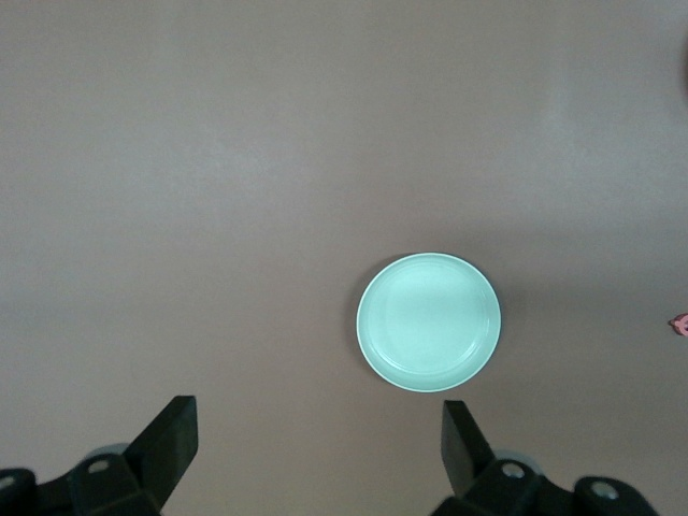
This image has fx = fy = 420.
### Camera-to-surface at 582,239 range? Report lengths in centimeters. No need to be exact.
58

### Find the depth of the surface at 49,132. Report lengths in centimeters. No need to be exact.
57

### What's the distance from my viewpoint to the surface at 69,122? Report lengths in centimeters. No need to be exact.
56

